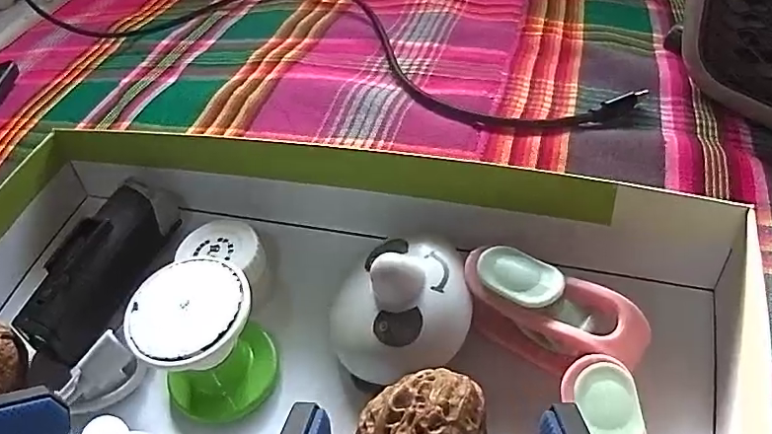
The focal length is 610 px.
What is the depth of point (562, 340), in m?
0.140
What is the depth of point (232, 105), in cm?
25.1
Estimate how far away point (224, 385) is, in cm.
15.0
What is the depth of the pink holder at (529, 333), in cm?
14.8
